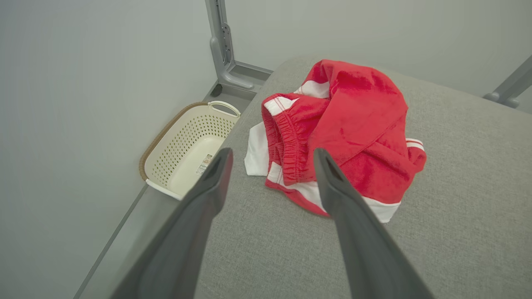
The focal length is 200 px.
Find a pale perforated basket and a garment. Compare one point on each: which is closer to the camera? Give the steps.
Pale perforated basket: at (181, 150), depth ≈ 65.7 cm
Garment: at (341, 115), depth ≈ 22.4 cm
Compare the depths: 22.4 < 65.7
Answer: garment
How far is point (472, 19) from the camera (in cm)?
51.3
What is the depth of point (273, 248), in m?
0.239
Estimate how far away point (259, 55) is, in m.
0.854
